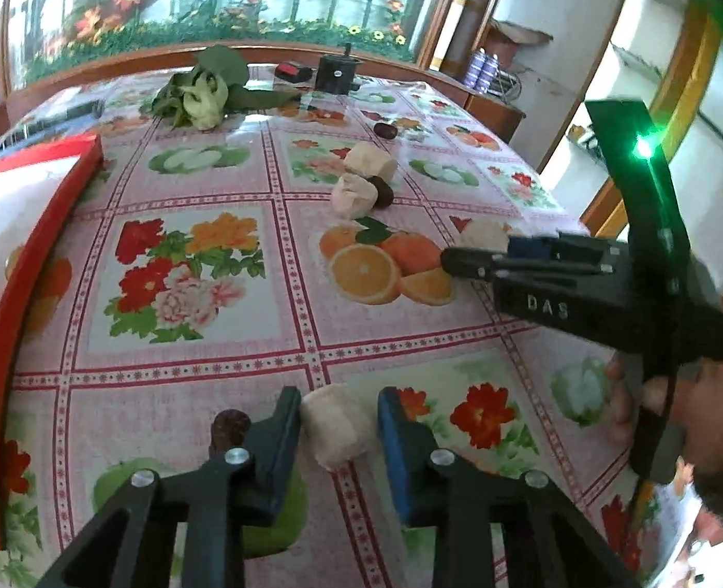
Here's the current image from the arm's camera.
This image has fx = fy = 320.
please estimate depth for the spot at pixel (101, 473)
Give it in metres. Roughly 0.076 metres.
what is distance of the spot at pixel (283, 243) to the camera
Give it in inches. Roughly 7.1 inches.
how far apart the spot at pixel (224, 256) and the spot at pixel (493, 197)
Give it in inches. Roughly 10.8 inches.
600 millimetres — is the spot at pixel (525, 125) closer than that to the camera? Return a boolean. False
